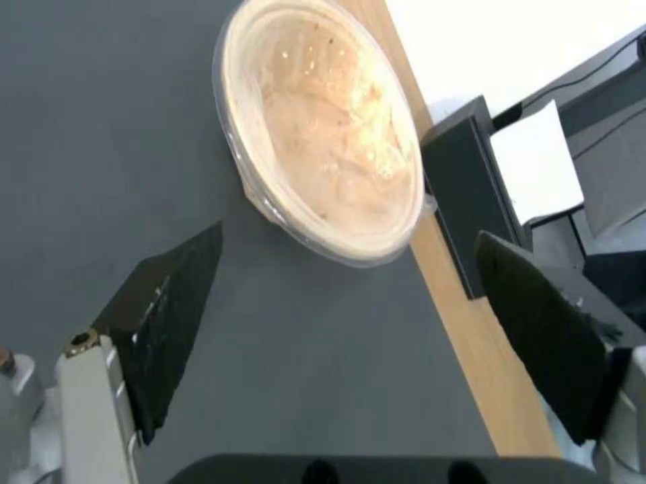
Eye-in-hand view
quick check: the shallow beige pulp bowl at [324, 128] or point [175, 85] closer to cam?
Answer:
Of the shallow beige pulp bowl at [324, 128] and point [175, 85], the one in front from the camera's view is point [175, 85].
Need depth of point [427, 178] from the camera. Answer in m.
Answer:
Point [427, 178] is at a depth of 0.467 meters.
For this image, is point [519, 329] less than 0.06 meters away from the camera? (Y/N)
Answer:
N.
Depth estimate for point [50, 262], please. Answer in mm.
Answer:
Relative to the camera, point [50, 262] sits at a depth of 148 millimeters.
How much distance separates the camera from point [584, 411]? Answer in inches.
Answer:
Along the camera's viewing axis, point [584, 411] is 3.1 inches out.
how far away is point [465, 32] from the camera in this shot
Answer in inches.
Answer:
From the lens, point [465, 32] is about 20.4 inches away.
